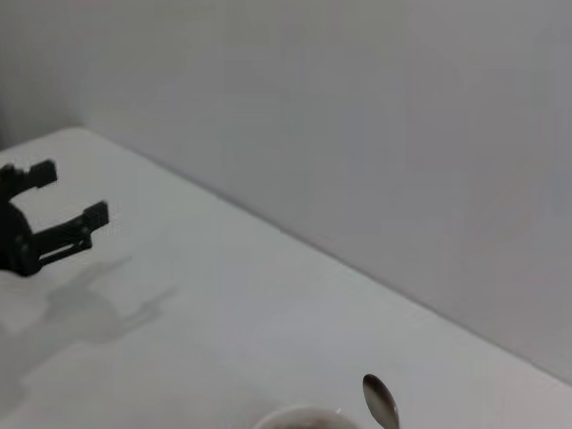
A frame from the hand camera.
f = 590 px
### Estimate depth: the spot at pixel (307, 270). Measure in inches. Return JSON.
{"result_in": 23}

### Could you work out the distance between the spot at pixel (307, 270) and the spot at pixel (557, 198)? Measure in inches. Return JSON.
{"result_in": 10}

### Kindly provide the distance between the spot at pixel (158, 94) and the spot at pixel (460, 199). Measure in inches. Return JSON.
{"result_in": 14}

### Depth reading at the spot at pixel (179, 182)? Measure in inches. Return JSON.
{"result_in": 28}

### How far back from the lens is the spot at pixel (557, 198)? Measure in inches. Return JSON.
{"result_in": 16}

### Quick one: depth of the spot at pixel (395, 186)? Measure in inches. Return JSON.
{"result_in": 19}

